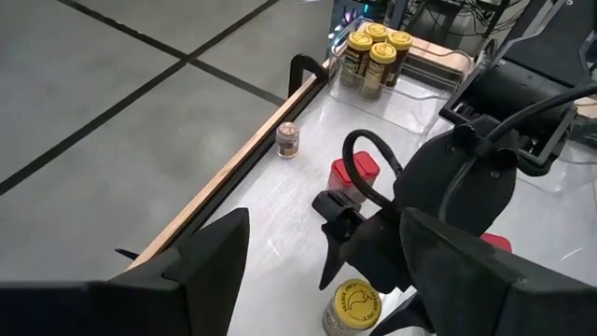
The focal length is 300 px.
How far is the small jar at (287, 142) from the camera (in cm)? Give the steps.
Physical size ≈ 6.7 cm
Edge pixels: (287, 122), (287, 158)
Size in pixels = 158 - 122 = 36 px
Distance = focal length · physical size / size in pixels = 300 · 6.7 / 36 = 55.8 cm
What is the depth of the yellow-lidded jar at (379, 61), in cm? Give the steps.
Physical size ≈ 11.5 cm
Edge pixels: (366, 97), (387, 42)
Size in pixels = √((387 - 366)² + (97 - 42)²) = 59 px
Distance = focal length · physical size / size in pixels = 300 · 11.5 / 59 = 58.5 cm
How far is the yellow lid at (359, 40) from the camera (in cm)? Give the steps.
Physical size ≈ 4.4 cm
Edge pixels: (349, 39), (371, 43)
Size in pixels = √((371 - 349)² + (43 - 39)²) = 22 px
Distance = focal length · physical size / size in pixels = 300 · 4.4 / 22 = 60.0 cm
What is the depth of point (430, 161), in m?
0.192
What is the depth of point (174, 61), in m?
2.102
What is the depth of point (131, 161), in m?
1.576
